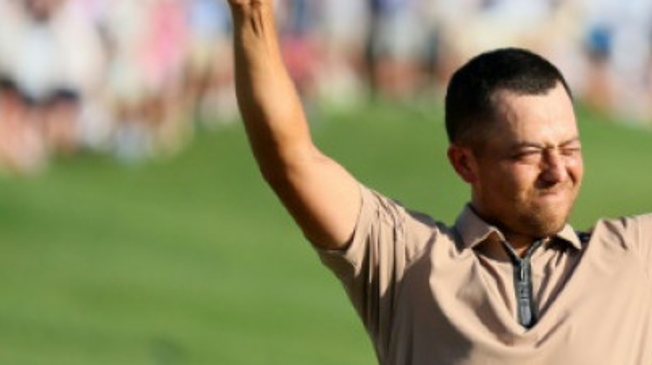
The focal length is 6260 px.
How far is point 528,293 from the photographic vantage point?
11.8 m

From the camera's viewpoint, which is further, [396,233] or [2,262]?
[2,262]

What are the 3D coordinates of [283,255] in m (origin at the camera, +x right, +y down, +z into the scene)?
(-0.40, 0.69, 58.58)

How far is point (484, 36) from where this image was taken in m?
63.2

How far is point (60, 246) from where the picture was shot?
54626mm

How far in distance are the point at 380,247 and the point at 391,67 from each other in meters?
53.3

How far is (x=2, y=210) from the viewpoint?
180 ft

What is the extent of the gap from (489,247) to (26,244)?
42361 mm

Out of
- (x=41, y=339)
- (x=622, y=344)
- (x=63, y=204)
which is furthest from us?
(x=63, y=204)

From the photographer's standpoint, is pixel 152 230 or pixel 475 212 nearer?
pixel 475 212

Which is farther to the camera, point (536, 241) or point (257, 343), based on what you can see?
point (257, 343)

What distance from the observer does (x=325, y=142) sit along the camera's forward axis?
2409 inches

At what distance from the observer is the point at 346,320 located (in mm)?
53659

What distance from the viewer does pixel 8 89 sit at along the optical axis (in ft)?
189

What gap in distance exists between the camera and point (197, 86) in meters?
63.6

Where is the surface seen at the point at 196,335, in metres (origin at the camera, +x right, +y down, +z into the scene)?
(-1.04, 1.22, 50.00)

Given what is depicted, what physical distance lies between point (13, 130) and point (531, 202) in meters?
47.4

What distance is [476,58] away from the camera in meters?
12.2

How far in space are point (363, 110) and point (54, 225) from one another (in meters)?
8.61

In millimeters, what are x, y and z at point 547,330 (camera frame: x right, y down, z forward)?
(412, 275, 11638)

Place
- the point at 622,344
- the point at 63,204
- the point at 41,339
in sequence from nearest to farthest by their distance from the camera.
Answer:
the point at 622,344
the point at 41,339
the point at 63,204

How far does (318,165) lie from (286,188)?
79 mm

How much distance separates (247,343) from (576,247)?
126 ft
